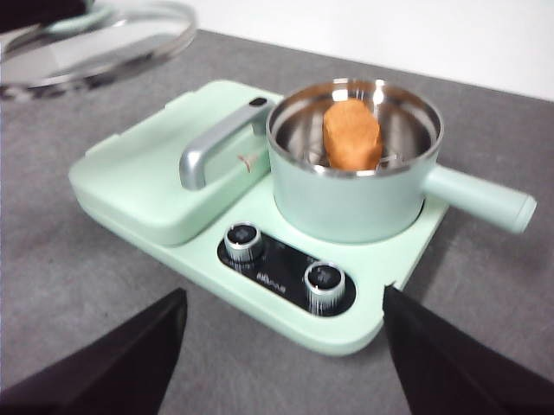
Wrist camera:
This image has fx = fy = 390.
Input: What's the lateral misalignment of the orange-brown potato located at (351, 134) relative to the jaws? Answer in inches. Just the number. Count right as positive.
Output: +2.4
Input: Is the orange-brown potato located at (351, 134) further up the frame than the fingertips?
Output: yes
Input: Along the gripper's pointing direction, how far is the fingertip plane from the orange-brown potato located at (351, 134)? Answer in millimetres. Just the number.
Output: 245
